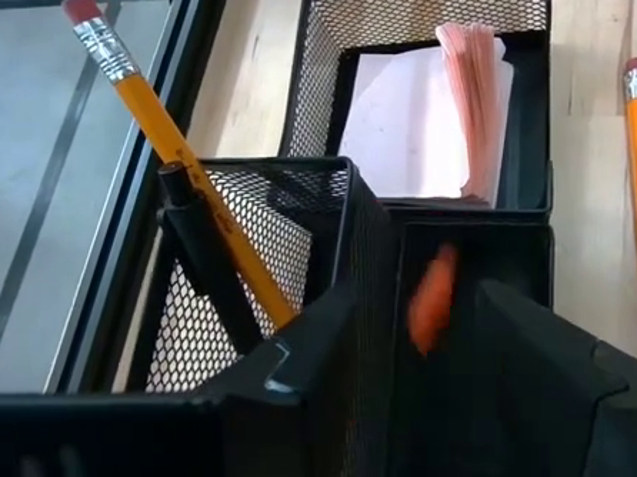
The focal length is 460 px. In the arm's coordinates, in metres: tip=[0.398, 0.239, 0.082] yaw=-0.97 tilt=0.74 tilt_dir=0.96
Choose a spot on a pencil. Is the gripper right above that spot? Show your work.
Pencil: at (97, 34)
Where the gripper would land: (478, 339)
Offset right in the picture ≈ -0.066 m
Offset up in the picture ≈ 0.058 m
Picture right, in the arm's axes = (cos(yaw), sin(yaw)) = (cos(-0.97), sin(-0.97)) = (0.565, -0.825)
Picture up, in the arm's axes = (-sin(yaw), cos(yaw)) = (0.825, 0.565)
Move = offset right × picture right + offset up × picture up = -0.066 × (0.565, -0.825) + 0.058 × (0.825, 0.565) = (0.011, 0.087) m
New position = tip + move = (0.398, 0.239) + (0.011, 0.087) = (0.409, 0.326) m
Distance to move = √(0.011² + 0.087²) = 0.088 m
Lined up (within 0.02 m)? 0.088 ≥ 0.02, so no
